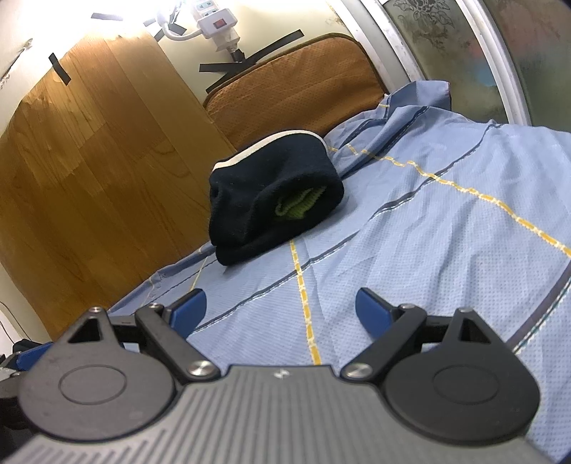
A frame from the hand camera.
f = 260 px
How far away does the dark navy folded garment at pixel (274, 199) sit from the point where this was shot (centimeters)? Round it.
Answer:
29 cm
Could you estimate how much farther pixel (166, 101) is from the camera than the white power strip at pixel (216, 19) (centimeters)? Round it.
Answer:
8 cm
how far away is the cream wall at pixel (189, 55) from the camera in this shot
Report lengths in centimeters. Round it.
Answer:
42 cm
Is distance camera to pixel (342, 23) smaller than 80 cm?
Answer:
yep
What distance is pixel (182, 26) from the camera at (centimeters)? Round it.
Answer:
39 cm
